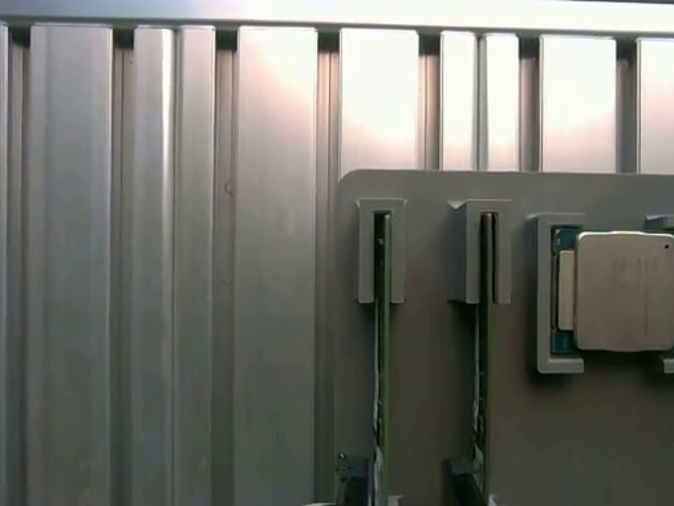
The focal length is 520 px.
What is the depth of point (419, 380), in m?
0.198
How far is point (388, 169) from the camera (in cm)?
20.1
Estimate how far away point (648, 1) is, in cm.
21.1
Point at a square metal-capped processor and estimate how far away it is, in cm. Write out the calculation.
Location: (626, 271)
Opposite edges: (626, 231), (626, 351)
Size in the image = 351 - 231 = 120 px
Actual size ≈ 4.3 cm
Distance = focal length × actual size / size in the image = 520 × 4.3 / 120 = 18.6 cm
